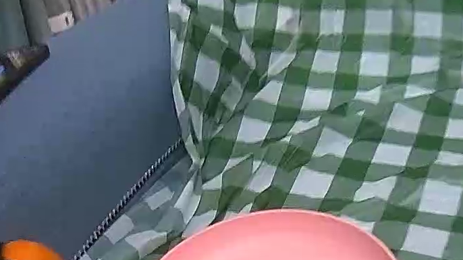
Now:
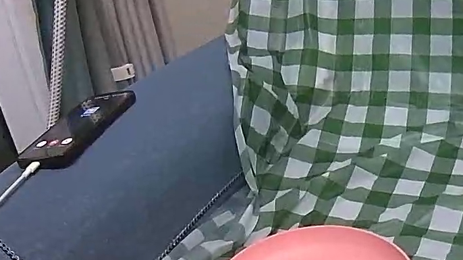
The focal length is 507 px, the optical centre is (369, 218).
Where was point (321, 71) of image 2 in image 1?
[283, 10]
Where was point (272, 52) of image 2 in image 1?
out of view
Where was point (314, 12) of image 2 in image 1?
out of view
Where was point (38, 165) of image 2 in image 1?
out of view
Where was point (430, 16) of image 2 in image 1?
out of view
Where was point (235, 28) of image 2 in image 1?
out of view
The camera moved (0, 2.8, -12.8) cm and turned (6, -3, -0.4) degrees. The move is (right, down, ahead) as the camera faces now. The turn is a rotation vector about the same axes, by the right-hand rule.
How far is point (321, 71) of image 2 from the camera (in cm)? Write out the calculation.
Same point in image 1: (283, 10)
Lens distortion: too large to triangulate
Estimated depth ≈ 74.3 cm
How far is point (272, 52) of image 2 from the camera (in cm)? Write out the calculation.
Same point in image 1: out of view, so can't triangulate
Estimated depth ≈ 72.5 cm
